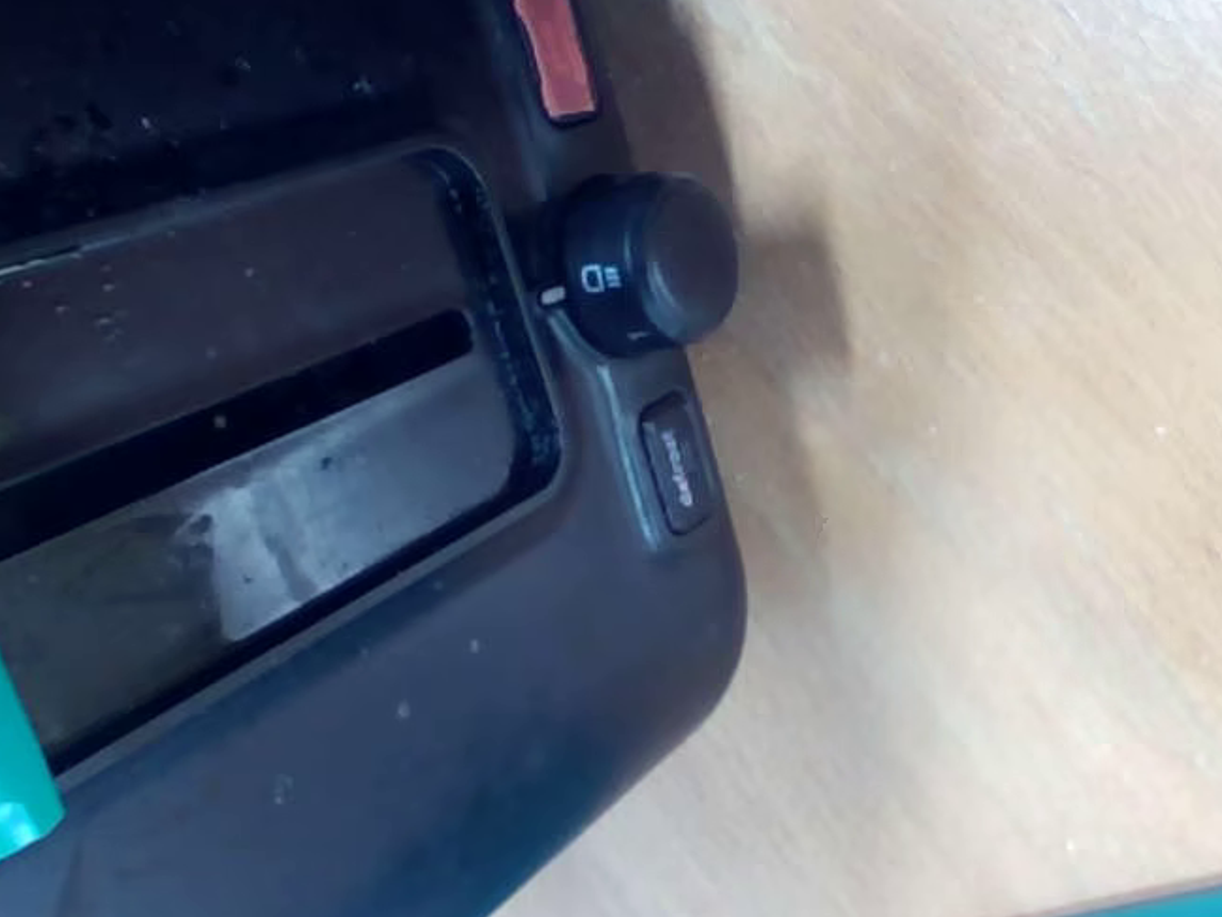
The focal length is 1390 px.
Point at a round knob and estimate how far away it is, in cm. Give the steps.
Position in the image: (650, 243)
Opposite edges: (633, 178), (666, 346)
Size in pixels = sqrt((666 - 633)^2 + (346 - 178)^2) = 171 px
Actual size ≈ 3.4 cm
Distance from the camera = focal length * actual size / size in pixels = 1390 * 3.4 / 171 = 27.6 cm
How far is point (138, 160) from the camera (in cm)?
21.2
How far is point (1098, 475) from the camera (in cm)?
31.6
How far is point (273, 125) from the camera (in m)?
0.232
